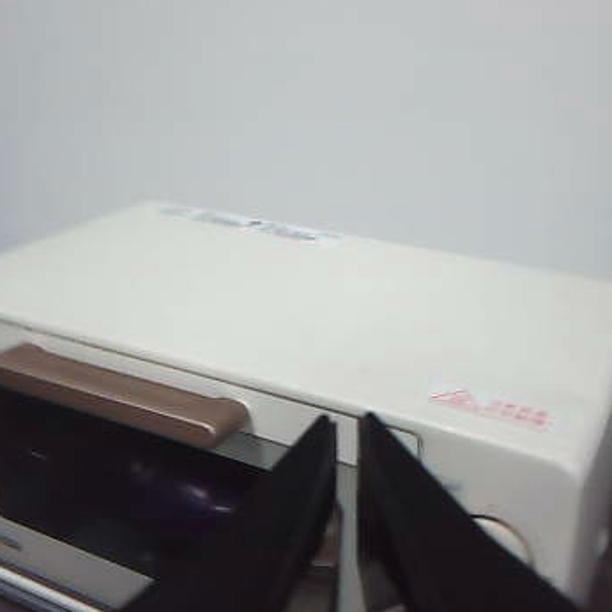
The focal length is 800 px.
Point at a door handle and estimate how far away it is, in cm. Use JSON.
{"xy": [108, 395], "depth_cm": 35.9}
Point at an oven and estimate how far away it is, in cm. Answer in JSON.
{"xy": [347, 305], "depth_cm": 42.8}
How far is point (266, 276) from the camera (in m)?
0.46
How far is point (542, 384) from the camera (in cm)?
35.3
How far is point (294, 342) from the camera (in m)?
0.38
